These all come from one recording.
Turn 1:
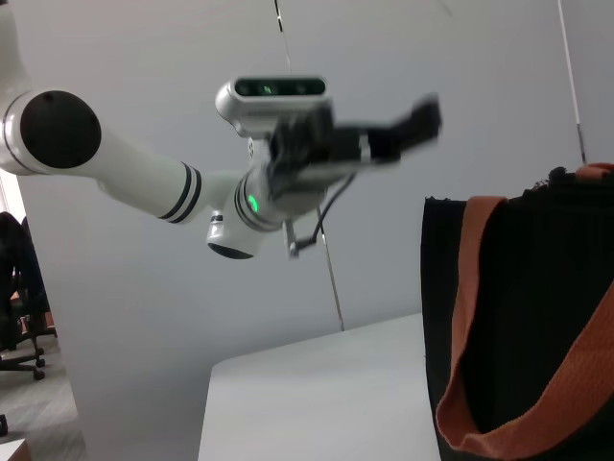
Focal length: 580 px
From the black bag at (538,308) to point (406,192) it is 55.8 cm.
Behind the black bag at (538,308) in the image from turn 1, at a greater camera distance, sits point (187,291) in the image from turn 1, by 52.5 cm.
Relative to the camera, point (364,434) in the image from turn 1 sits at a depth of 51.9 cm.
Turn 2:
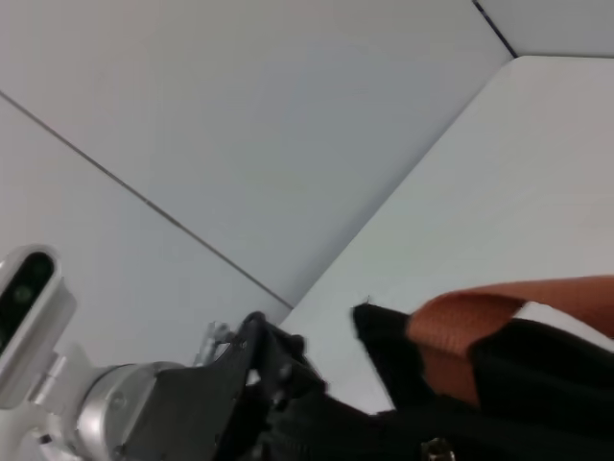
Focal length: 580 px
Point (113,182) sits 60.7 cm from the camera.
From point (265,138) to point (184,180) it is 9.9 cm.
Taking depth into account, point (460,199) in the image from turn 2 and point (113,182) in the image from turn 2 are 35.8 cm apart.
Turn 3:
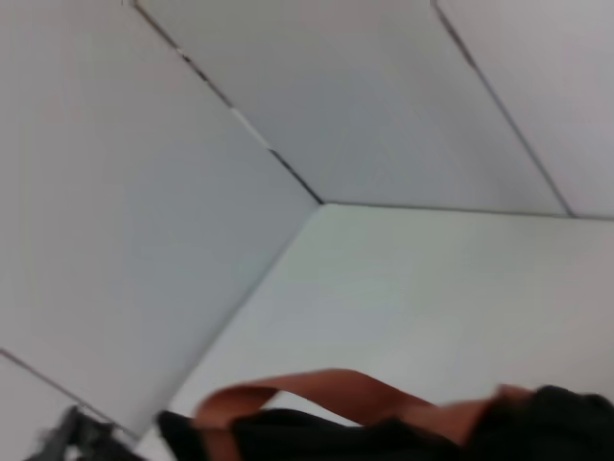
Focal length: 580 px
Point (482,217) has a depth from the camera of 59.3 cm.
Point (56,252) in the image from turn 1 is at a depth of 81.0 cm.
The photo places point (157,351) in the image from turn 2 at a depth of 68.0 cm.
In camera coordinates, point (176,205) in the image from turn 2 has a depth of 63.4 cm.
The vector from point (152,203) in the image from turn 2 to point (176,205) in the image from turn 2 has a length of 2.5 cm.
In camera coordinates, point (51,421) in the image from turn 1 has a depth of 264.8 cm.
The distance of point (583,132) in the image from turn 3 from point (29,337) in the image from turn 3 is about 61.0 cm.
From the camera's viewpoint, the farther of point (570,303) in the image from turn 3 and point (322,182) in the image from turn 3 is point (322,182) in the image from turn 3.
